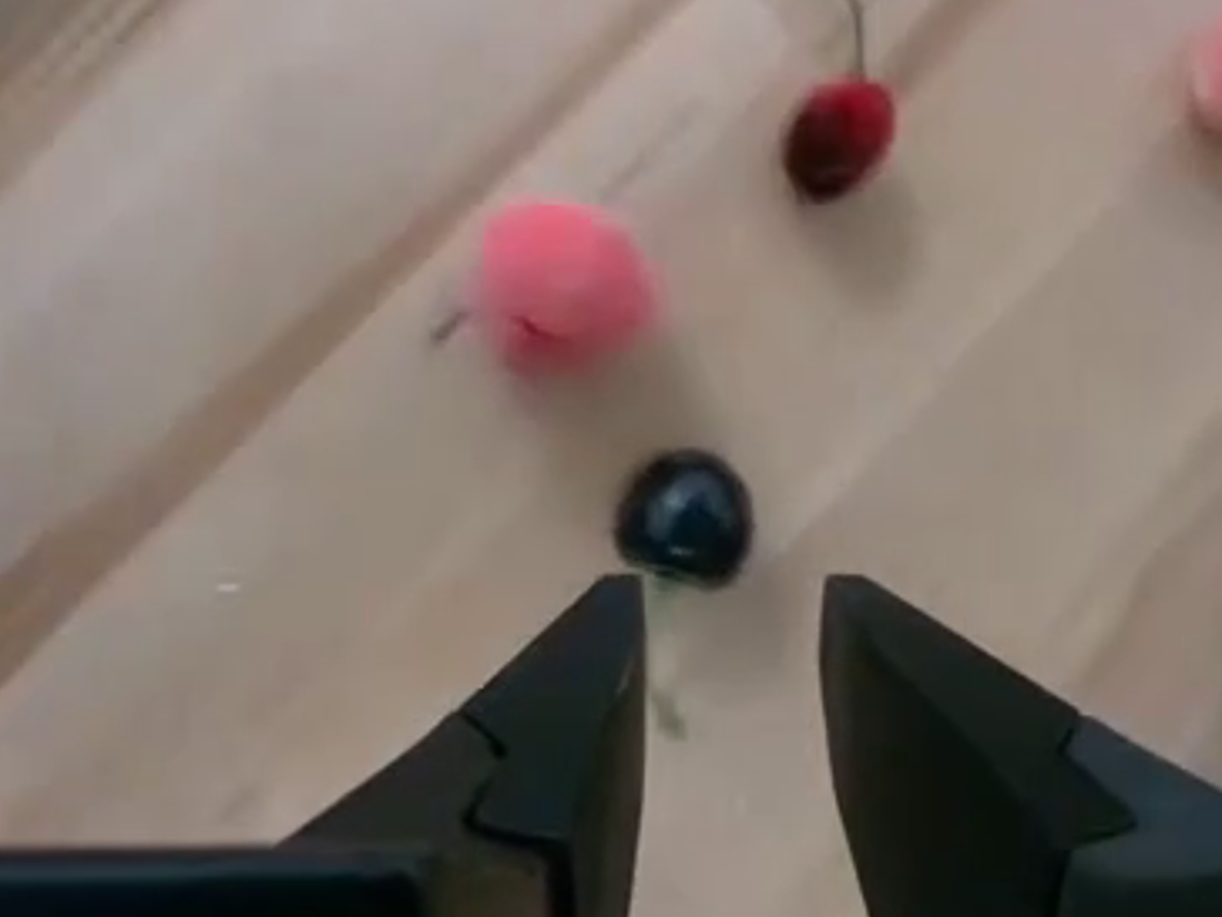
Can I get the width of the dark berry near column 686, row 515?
23 mm

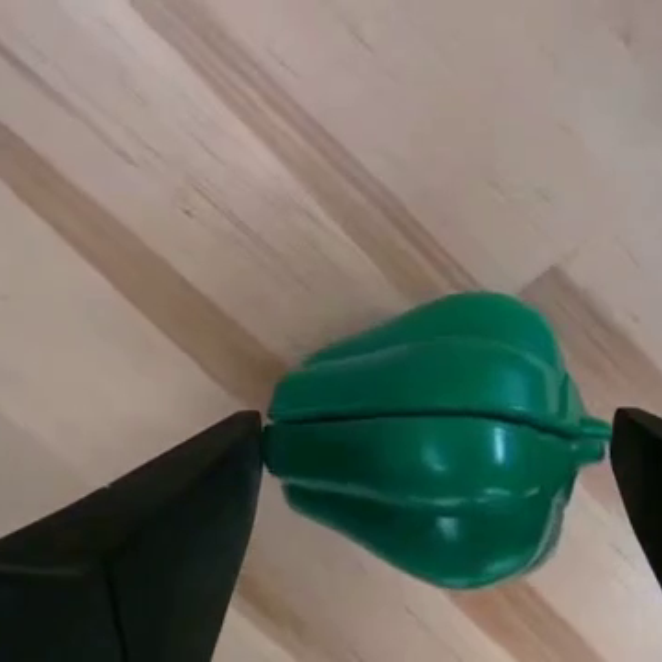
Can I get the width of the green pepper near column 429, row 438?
49 mm

